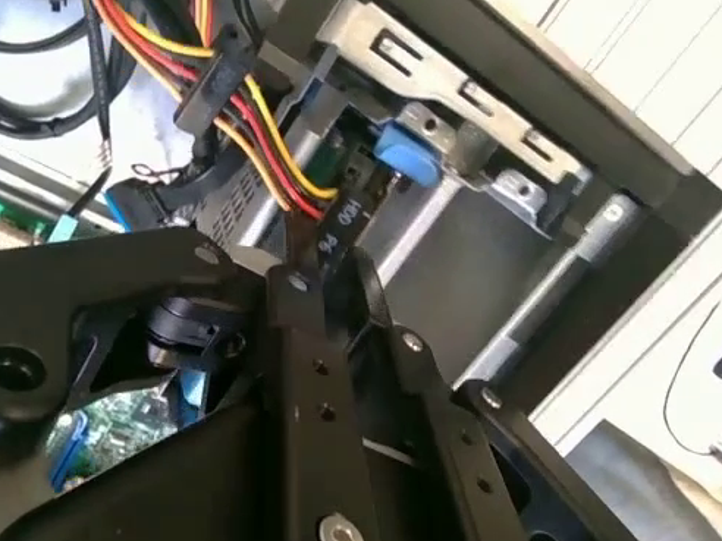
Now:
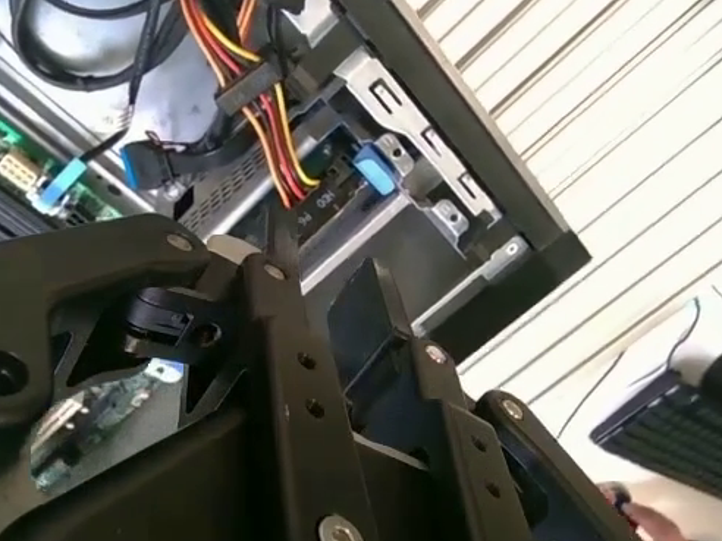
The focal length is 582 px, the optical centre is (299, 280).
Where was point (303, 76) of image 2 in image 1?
[276, 57]
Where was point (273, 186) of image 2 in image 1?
[279, 206]
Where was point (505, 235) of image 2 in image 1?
[601, 197]
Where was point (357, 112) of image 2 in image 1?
[364, 84]
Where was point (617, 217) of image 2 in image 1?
[709, 124]
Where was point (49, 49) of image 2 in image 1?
[5, 100]
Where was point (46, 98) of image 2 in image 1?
[19, 156]
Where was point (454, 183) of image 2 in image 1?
[517, 147]
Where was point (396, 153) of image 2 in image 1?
[430, 125]
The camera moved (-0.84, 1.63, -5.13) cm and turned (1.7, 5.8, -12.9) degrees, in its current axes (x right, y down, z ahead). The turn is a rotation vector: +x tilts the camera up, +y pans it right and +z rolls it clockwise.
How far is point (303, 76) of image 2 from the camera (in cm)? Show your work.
Same point in image 1: (276, 57)
Lens distortion: small
Without the rotation = (276, 57) rotated by (-1.7, -5.8, 12.9) degrees = (266, 69)
Shift in x = 266 - 303 = -37 px
Pixels from centre = 266 - 299 = -33 px
Depth = (focal length × move right - pixels from centre × move ahead) / shift = (582 × (-0.84) - (-33) × (-5.13)) / (-37) = (-488.88 - 169.29) / (-37) = -658.17 / (-37) = 17.8 cm
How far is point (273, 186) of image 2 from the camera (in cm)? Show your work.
Same point in image 1: (279, 206)
Lens distortion: small
Without the rotation = (279, 206) rotated by (-1.7, -5.8, 12.9) degrees = (236, 214)
Shift in x = 236 - 273 = -37 px
Pixels from centre = 236 - 299 = -63 px
Depth = (focal length × move right - pixels from centre × move ahead) / shift = (582 × (-0.84) - (-63) × (-5.13)) / (-37) = (-488.88 - 323.19) / (-37) = -812.07 / (-37) = 21.9 cm
